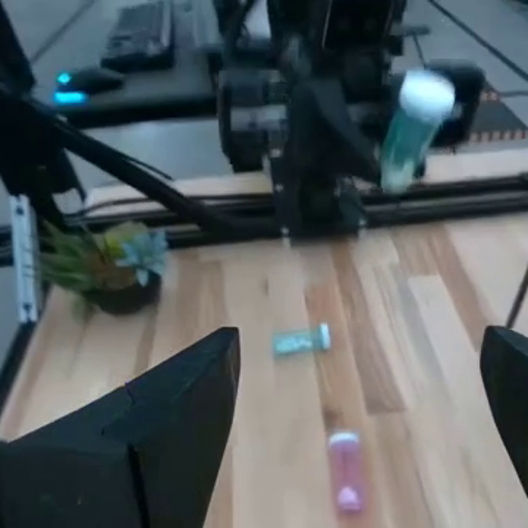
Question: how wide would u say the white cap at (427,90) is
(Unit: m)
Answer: 0.026 meters.

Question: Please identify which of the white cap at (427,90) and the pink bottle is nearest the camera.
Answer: The white cap.

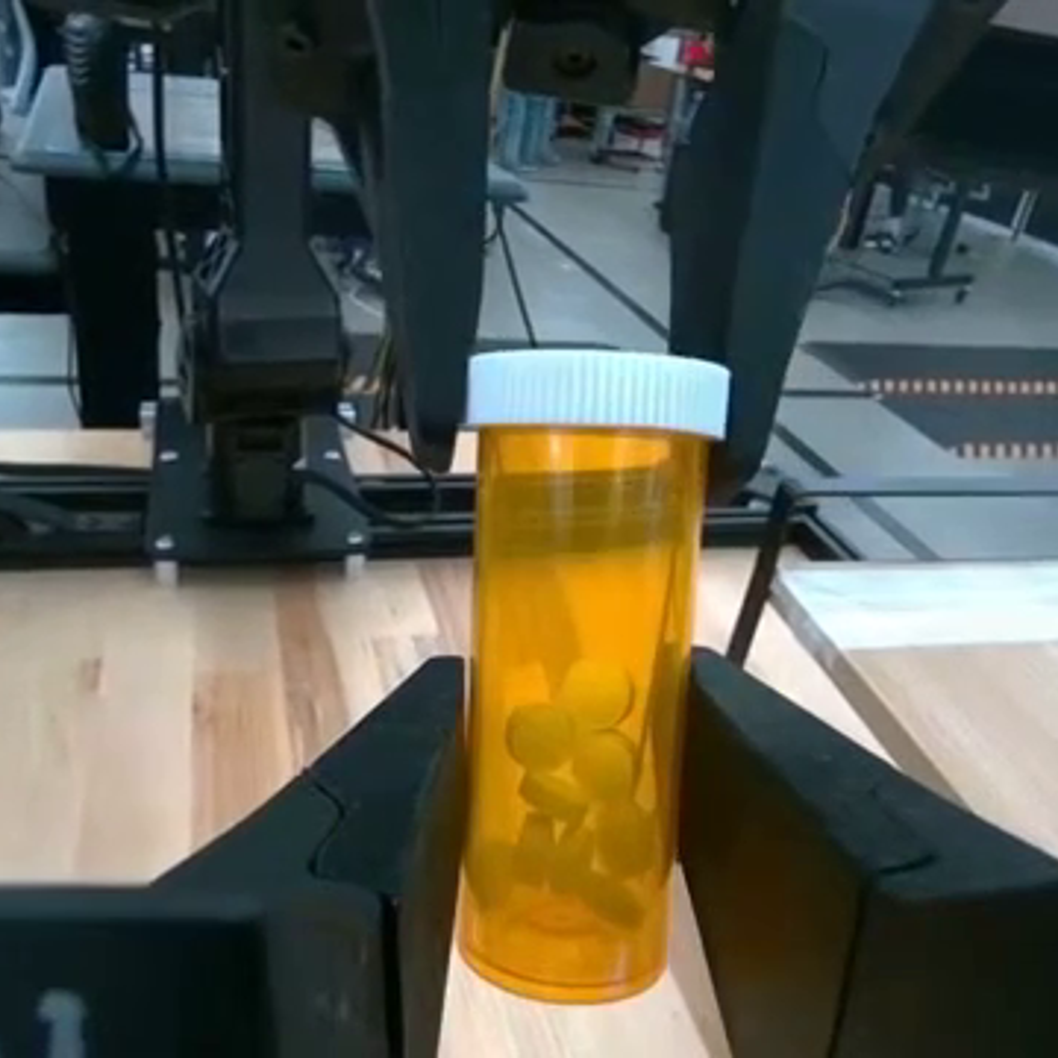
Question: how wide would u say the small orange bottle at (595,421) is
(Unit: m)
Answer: 0.021 meters.

